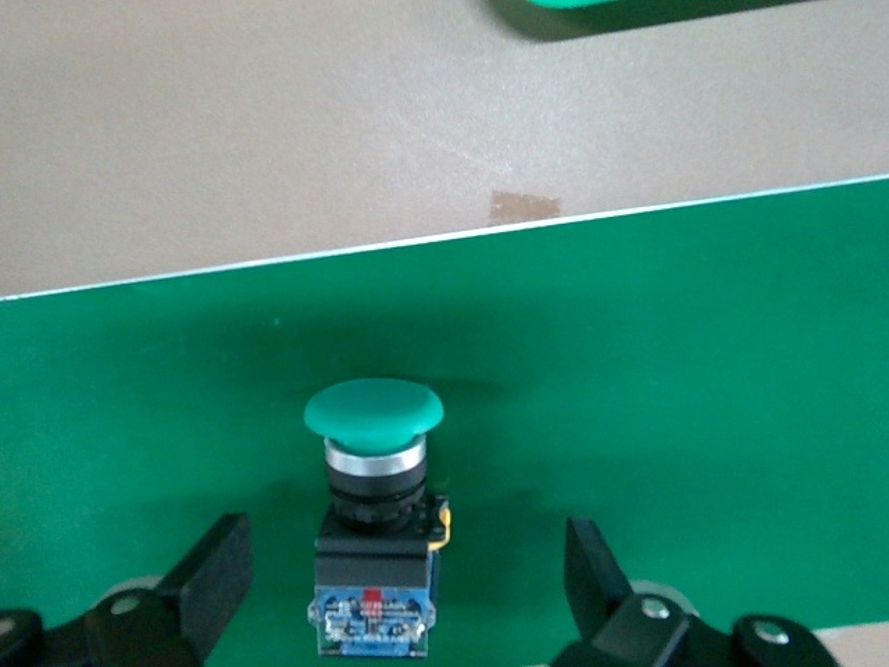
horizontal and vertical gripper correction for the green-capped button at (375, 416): 10 millimetres to the left / 38 millimetres up
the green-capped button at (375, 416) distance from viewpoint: 152 millimetres
